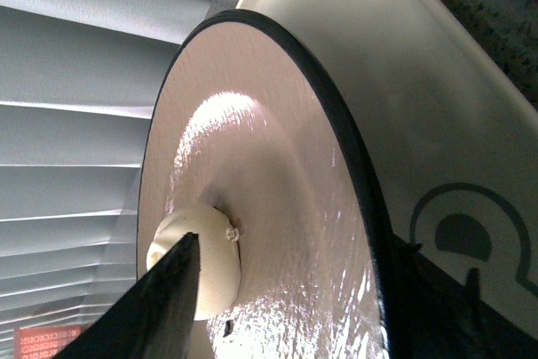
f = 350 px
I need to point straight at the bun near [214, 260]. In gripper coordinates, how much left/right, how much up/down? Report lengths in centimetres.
2.5 centimetres to the left, 4.4 centimetres down.
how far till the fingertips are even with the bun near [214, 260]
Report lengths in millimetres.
Approximately 36 millimetres.
